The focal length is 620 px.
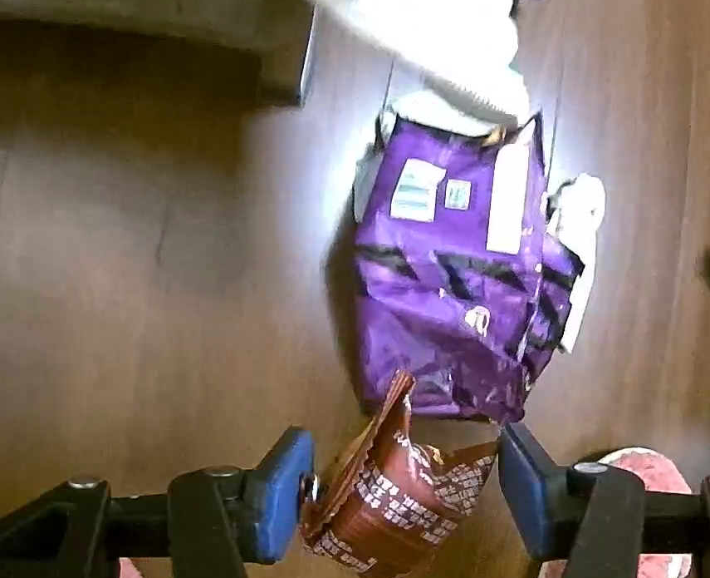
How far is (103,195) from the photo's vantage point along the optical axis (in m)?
0.407

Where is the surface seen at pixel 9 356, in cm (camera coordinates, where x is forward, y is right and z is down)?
(39.7, -25.0, 4.7)

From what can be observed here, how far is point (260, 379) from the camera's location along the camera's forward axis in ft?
1.385

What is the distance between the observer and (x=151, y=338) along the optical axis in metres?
0.412

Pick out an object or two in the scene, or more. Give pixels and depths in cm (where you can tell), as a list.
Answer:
- brown snack wrapper (404, 508)
- crumpled purple bag (453, 270)
- white scrap (583, 213): 44.2 cm

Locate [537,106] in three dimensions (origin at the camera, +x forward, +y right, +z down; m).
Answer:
(0.450, 0.139, -0.140)

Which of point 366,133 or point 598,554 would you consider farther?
point 366,133

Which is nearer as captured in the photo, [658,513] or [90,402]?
[658,513]

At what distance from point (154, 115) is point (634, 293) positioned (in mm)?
389

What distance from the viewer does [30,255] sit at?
399 millimetres

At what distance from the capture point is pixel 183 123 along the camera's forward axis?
414 mm

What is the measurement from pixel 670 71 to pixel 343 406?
0.393 meters

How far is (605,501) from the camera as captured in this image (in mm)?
88

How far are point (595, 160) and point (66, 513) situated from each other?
0.459 meters

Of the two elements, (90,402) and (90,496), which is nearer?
(90,496)

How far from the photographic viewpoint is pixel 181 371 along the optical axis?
415 millimetres

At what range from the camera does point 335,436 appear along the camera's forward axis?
0.429 m

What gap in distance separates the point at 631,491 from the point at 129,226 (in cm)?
38.5
